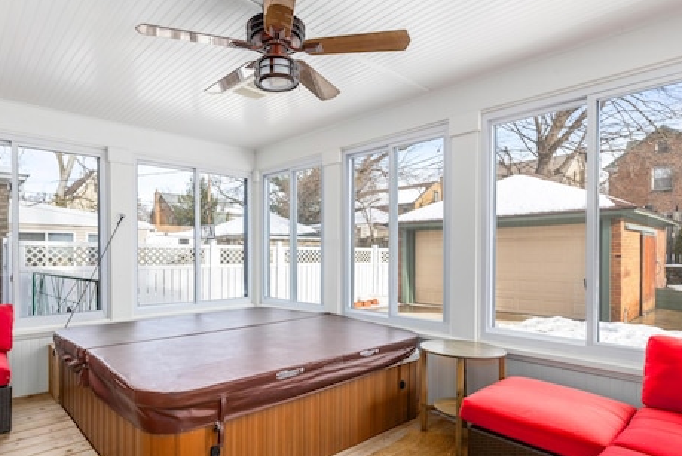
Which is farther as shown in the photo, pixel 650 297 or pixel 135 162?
pixel 135 162

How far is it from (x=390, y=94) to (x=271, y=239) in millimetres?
2480

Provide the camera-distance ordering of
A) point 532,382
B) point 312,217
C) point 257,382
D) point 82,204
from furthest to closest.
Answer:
point 312,217 → point 82,204 → point 532,382 → point 257,382

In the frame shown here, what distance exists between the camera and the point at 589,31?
283cm

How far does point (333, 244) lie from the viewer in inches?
177

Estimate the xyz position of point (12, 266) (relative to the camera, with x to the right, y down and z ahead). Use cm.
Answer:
(-306, 36, 348)

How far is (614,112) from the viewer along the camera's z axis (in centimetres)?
296

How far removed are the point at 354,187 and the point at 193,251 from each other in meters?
2.13

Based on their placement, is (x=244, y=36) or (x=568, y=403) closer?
(x=568, y=403)

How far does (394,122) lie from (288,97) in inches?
40.5

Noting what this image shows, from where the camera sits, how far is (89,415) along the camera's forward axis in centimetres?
252

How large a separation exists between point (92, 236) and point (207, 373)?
108 inches

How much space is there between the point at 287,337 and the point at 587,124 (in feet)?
8.61

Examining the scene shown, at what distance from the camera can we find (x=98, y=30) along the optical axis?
247 centimetres

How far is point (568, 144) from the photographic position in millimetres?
3154

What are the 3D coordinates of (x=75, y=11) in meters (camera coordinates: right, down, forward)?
(-1.52, -1.22, 2.27)

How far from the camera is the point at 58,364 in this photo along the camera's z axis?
10.5 feet

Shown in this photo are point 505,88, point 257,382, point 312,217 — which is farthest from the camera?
point 312,217

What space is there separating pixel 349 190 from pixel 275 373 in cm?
260

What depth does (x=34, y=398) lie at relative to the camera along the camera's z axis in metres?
3.28

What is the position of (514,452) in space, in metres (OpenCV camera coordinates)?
(0.89, 1.18, 2.14)

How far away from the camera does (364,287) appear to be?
14.4ft

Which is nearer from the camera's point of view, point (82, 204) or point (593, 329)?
point (593, 329)
